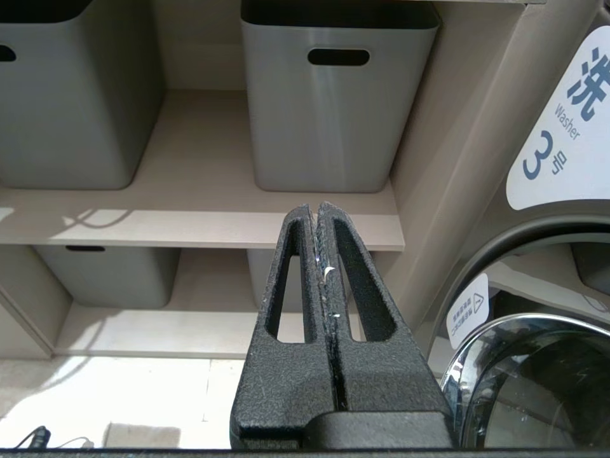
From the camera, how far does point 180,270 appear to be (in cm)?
108.8

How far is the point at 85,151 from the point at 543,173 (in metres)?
0.616

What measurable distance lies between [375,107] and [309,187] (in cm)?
18.6

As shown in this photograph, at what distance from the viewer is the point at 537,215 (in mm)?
331

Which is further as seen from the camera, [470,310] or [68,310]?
[68,310]

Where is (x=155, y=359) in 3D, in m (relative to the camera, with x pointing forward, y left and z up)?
(0.965, 0.353, -0.309)

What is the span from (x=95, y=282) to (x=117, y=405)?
27.6 centimetres

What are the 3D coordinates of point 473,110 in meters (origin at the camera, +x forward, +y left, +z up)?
(0.440, -0.176, 0.124)

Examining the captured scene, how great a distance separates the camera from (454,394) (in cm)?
46.9

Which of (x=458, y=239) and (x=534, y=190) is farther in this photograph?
(x=458, y=239)

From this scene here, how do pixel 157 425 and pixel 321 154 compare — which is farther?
pixel 157 425

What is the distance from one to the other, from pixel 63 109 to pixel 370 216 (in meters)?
0.497

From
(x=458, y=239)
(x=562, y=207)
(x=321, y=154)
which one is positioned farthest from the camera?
(x=321, y=154)

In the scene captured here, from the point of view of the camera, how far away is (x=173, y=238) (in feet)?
2.138

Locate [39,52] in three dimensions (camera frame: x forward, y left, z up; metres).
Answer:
(0.501, 0.334, 0.222)

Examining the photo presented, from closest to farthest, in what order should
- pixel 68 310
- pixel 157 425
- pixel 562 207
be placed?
pixel 562 207 < pixel 157 425 < pixel 68 310

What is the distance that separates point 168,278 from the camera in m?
0.990

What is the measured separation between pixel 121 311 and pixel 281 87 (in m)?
0.723

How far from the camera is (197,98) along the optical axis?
90.9 centimetres

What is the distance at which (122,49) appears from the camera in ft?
2.077

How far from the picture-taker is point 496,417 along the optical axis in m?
0.452

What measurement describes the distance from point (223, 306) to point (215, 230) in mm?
412

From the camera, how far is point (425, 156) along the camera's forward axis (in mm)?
580
